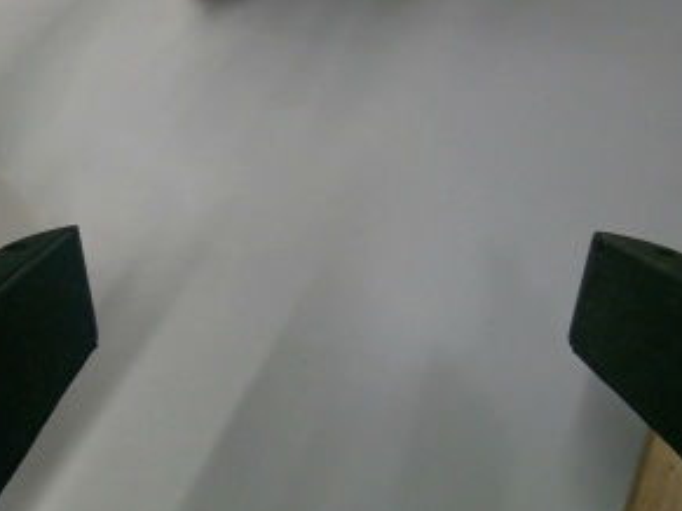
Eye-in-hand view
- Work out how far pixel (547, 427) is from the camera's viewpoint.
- 11.9 centimetres.
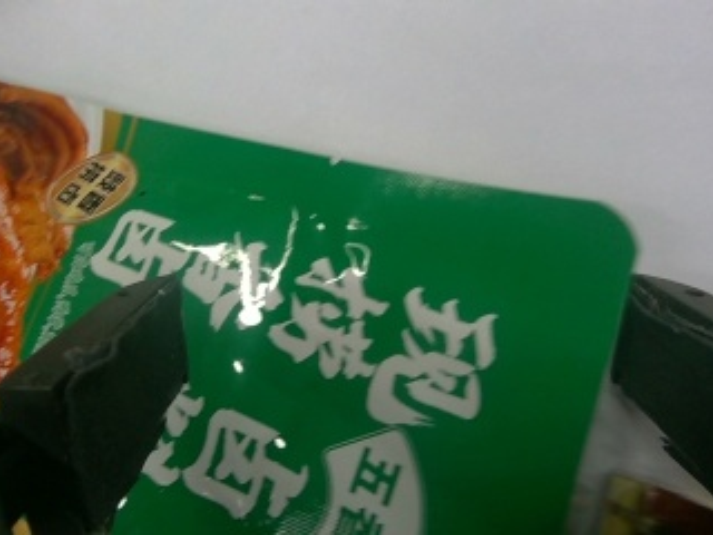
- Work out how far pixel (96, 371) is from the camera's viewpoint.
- 6.4 centimetres.
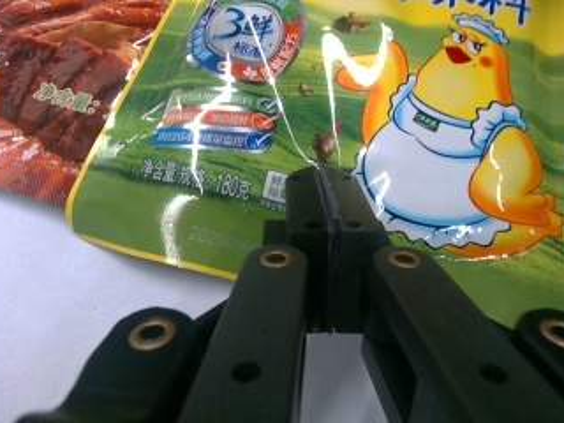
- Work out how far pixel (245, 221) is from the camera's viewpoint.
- 10.6 centimetres.
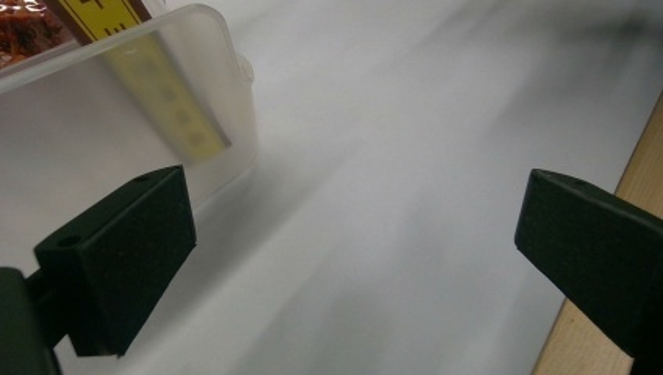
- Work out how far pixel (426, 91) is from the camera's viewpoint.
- 22.2 centimetres.
